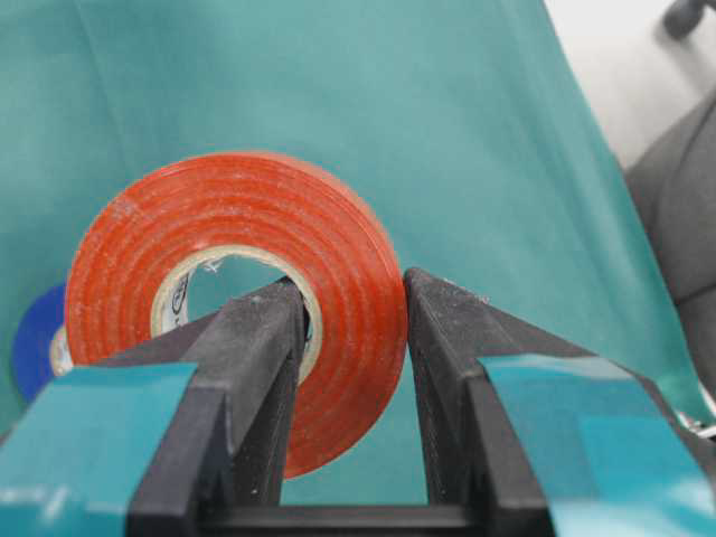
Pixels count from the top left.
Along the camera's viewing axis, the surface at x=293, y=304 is 139 mm out.
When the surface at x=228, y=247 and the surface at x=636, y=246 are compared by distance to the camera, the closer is the surface at x=228, y=247.
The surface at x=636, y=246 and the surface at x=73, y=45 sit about 320 mm from each other.
